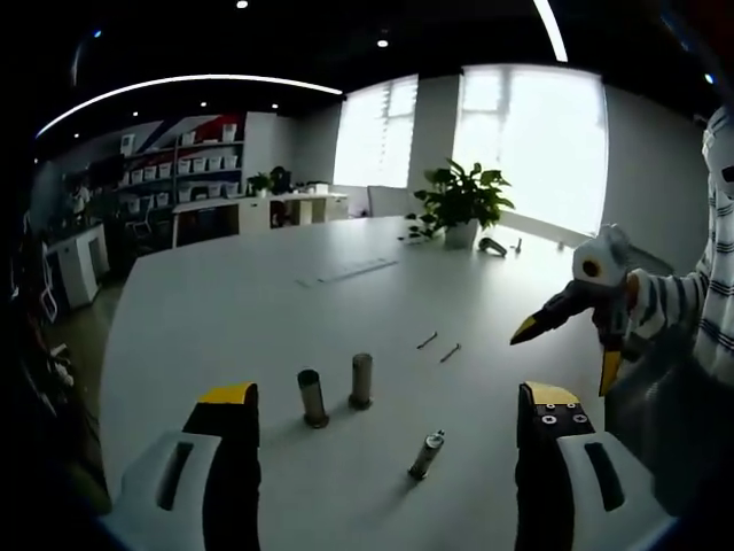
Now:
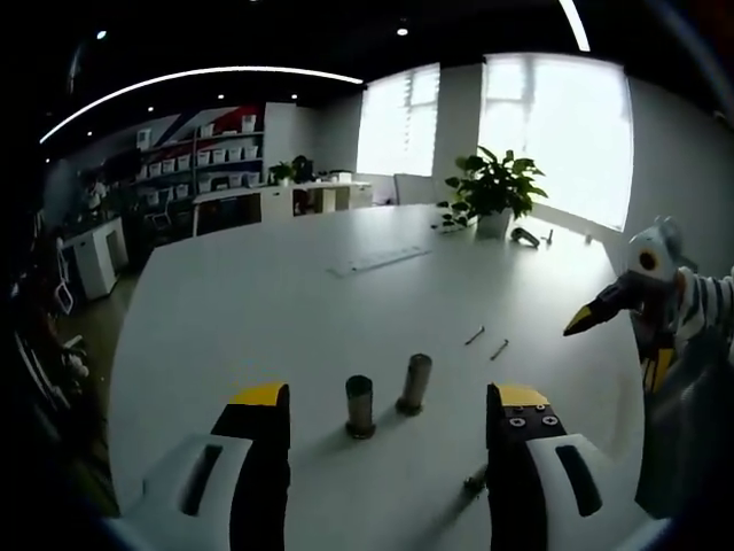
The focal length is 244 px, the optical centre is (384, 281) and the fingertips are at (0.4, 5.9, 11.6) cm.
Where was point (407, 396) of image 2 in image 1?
[356, 392]
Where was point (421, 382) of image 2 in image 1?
[366, 379]
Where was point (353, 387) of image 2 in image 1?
[304, 379]
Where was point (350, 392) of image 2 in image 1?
[301, 383]
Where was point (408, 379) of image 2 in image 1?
[354, 376]
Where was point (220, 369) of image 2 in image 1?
[200, 372]
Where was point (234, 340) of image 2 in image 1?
[212, 346]
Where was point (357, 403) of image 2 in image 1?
[308, 393]
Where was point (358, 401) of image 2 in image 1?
[309, 391]
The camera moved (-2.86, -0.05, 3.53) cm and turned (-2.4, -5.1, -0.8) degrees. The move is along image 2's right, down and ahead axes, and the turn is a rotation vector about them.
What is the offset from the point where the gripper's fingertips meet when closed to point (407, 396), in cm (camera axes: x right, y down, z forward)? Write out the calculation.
In image 1: (356, 392)
Lens distortion: too large to triangulate
Depth by eye ~ 19.7 cm
Right of the camera ~ 2.0 cm
Down from the camera ~ 10.1 cm
Offset = (right, down, depth) - fingertips = (2.0, 10.1, 19.7) - (0.4, 5.9, 11.6) = (1.6, 4.2, 8.1) cm
Between the fingers? no
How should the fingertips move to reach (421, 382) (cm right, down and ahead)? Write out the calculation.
In image 1: (366, 379)
Lens distortion: too large to triangulate
Depth by eye ~ 18.7 cm
Right of the camera ~ 3.0 cm
Down from the camera ~ 8.3 cm
Offset = (right, down, depth) - fingertips = (3.0, 8.3, 18.7) - (0.4, 5.9, 11.6) = (2.6, 2.4, 7.1) cm
Between the fingers? no
